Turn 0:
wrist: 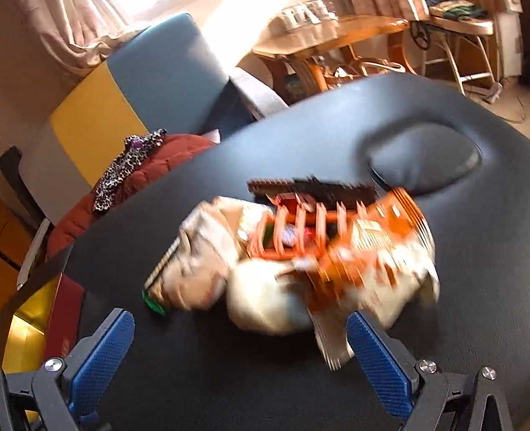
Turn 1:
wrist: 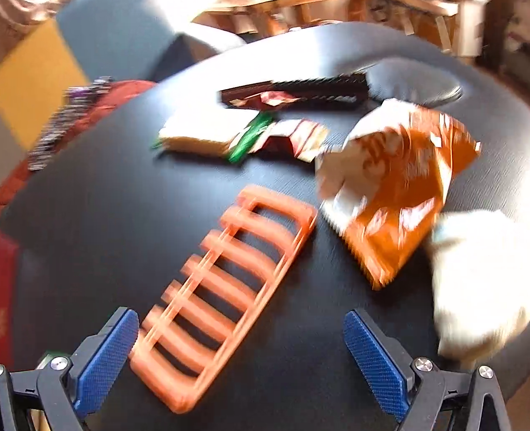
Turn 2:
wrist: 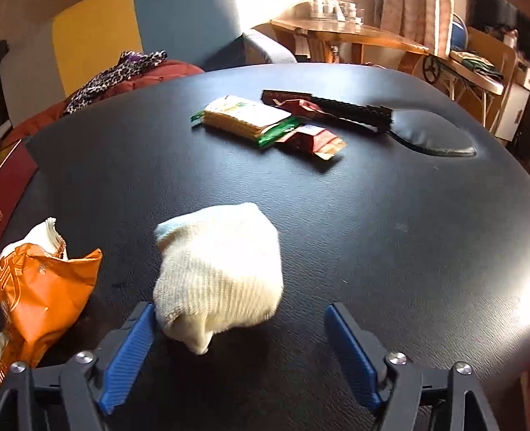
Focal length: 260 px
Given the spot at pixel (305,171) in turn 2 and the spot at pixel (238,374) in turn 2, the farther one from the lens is the spot at pixel (305,171) in turn 2.
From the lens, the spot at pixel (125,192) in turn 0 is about 66.1 centimetres away.
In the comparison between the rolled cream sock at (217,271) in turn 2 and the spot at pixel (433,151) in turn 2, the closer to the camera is the rolled cream sock at (217,271) in turn 2.
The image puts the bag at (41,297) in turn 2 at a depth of 9.3 centimetres.
